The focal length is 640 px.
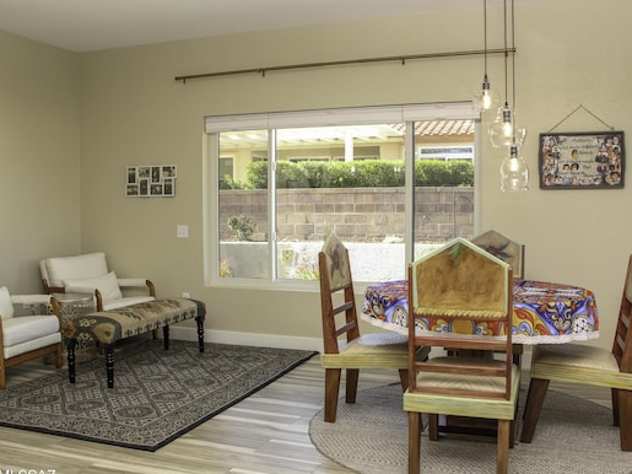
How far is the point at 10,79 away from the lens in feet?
18.3

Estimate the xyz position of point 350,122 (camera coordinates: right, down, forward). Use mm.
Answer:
(284, -944, 5252)

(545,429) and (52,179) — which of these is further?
(52,179)

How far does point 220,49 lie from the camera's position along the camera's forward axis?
564cm

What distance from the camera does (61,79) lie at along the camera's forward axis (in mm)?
6085

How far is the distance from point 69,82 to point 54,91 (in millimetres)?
207

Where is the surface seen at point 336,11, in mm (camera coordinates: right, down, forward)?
(163, -1743, 4944)

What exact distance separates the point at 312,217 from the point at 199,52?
5.92 ft

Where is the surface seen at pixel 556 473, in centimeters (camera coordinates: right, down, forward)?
(108, 106, 284)

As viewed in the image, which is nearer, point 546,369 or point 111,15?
point 546,369

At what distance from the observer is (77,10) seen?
499cm

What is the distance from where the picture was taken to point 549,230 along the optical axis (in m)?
4.66

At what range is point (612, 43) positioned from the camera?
14.7 ft

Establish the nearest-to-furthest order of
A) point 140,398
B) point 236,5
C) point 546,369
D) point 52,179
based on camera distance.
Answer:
point 546,369 → point 140,398 → point 236,5 → point 52,179

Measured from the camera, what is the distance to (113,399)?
4.02 meters

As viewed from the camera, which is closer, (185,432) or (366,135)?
(185,432)

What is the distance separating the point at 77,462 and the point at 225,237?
9.75 feet

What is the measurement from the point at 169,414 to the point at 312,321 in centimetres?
187

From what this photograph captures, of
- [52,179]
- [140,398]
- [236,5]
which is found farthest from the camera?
[52,179]

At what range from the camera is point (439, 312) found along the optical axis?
269 centimetres

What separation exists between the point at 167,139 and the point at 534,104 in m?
3.21

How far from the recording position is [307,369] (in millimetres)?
4790

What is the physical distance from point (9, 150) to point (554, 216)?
4.50 metres
